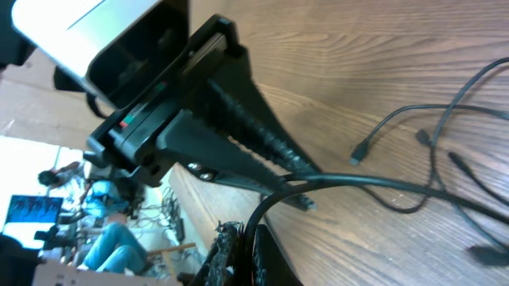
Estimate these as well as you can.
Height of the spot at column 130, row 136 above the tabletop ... 12.9 inches
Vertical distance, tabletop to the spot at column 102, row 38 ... 13.8 inches
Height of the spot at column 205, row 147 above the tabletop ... 11.8 inches
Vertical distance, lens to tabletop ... 14.0 inches
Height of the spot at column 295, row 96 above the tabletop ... 0.0 inches
